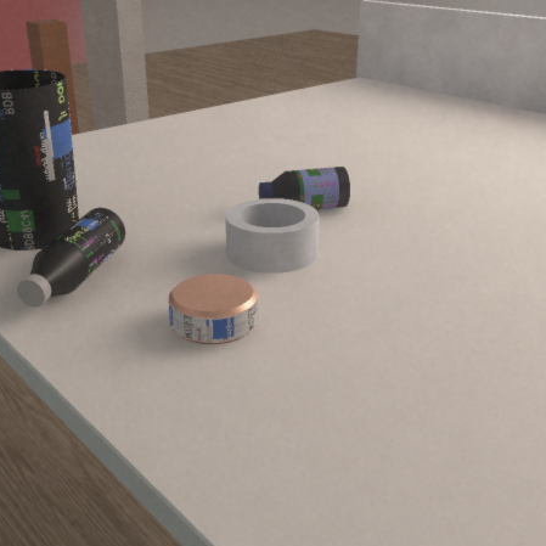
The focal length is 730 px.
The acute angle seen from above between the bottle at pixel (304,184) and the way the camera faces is 75°.
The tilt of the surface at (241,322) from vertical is 0°.
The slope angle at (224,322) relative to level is 89°.
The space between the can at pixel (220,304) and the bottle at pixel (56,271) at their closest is 108 millimetres.
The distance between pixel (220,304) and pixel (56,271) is 179 millimetres.
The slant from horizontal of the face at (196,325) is 90°.
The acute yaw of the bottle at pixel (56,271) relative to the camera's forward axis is 13°.
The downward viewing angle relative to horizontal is 26°.
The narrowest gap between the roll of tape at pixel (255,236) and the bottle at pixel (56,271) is 117 millimetres.
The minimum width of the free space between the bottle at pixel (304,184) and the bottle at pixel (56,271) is 195 millimetres.
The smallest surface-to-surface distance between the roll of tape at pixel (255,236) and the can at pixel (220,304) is 79 millimetres.
